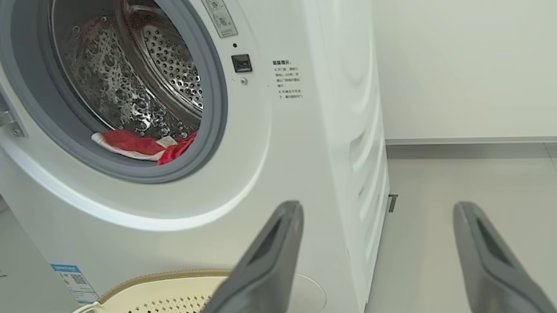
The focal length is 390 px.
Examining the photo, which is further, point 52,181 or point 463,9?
point 463,9

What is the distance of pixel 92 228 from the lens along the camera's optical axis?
664 mm

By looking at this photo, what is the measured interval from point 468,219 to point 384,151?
0.79m

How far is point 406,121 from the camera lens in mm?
980

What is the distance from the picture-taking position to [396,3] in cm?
88.3

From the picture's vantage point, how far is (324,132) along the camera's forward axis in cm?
46.1

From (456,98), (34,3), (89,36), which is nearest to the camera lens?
(34,3)

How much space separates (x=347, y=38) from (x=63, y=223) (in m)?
0.53

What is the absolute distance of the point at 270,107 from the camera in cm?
47.1

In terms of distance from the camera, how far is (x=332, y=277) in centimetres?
55.2

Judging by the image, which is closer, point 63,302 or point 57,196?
point 57,196

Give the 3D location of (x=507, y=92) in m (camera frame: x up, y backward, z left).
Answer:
(0.162, -0.865, -0.546)

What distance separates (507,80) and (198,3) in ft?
2.41

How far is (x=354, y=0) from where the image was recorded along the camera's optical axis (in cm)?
61.7

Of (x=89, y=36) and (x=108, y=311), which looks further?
(x=89, y=36)

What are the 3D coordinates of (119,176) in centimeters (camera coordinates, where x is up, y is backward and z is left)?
(-3.2, -61.6, 22.6)

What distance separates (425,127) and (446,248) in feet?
1.24

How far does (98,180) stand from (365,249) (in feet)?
1.38

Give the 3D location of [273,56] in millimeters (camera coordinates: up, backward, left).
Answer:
(107, -440, 4)

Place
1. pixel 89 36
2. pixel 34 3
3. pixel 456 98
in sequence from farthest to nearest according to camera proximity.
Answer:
pixel 456 98 > pixel 89 36 > pixel 34 3

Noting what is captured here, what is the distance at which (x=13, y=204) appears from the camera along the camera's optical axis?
2.290ft

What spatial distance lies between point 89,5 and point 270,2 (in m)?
0.42

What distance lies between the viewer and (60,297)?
0.88m
